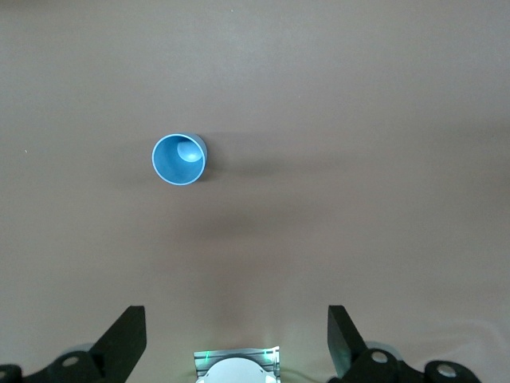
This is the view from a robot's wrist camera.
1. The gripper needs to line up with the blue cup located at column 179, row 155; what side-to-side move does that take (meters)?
left by 0.131
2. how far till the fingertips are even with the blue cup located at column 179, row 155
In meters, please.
0.402
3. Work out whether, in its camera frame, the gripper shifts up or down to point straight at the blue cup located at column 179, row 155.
up
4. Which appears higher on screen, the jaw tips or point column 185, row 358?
the jaw tips
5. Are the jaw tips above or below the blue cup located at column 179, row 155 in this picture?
below
